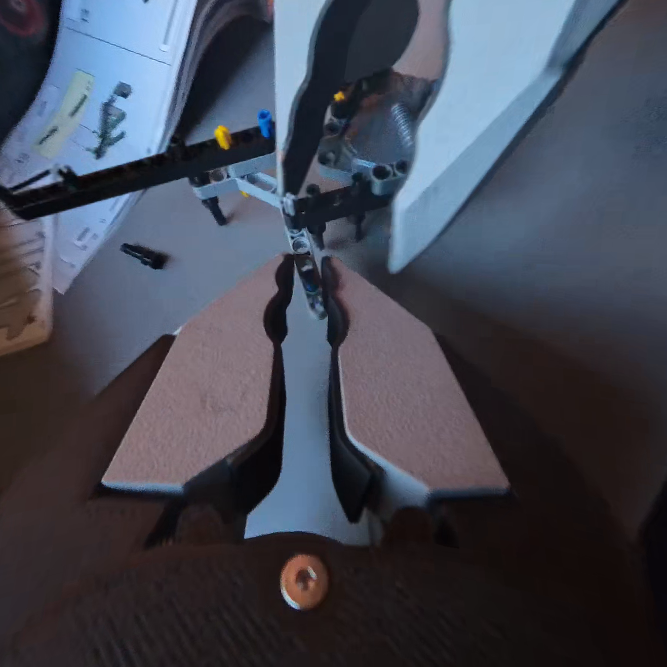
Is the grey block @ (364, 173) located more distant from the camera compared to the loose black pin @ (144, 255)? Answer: No.
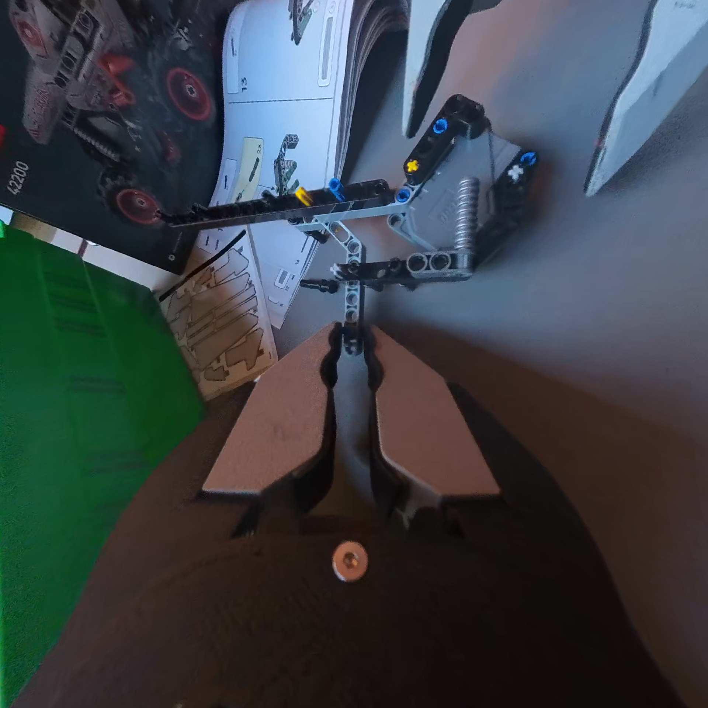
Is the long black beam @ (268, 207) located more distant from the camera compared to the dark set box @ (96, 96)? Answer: No.
